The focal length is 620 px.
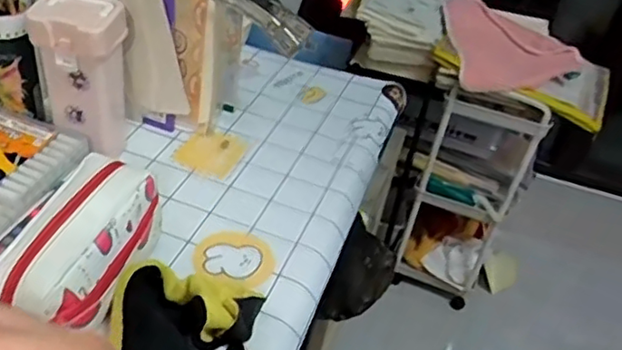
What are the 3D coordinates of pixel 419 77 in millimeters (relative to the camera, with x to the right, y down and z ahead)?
(233, -211, 1403)

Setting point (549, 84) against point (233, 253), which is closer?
point (233, 253)

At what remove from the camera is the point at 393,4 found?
1.413 metres

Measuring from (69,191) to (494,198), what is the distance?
1.227 meters

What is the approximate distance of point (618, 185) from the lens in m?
2.069

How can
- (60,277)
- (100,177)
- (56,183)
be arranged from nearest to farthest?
(60,277)
(100,177)
(56,183)

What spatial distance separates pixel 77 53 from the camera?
23.28 inches

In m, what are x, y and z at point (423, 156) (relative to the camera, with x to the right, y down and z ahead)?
(0.278, -0.045, 1.591)

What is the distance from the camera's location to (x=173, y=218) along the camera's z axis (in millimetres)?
642

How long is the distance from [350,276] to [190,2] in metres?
0.402

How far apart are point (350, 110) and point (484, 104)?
0.592 metres

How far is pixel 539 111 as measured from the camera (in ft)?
4.386

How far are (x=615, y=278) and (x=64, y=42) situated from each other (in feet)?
5.346

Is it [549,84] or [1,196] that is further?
[549,84]

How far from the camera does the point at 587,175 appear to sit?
200.5 cm

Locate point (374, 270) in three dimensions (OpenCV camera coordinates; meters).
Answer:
(0.086, 0.131, 0.859)

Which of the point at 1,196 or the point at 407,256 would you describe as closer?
the point at 1,196

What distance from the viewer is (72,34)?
57.6cm

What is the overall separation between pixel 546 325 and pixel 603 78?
703 millimetres

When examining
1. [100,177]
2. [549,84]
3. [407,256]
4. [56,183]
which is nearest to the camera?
[100,177]

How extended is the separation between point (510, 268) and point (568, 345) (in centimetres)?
27.8

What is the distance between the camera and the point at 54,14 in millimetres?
580

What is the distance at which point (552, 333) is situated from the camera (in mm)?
1786
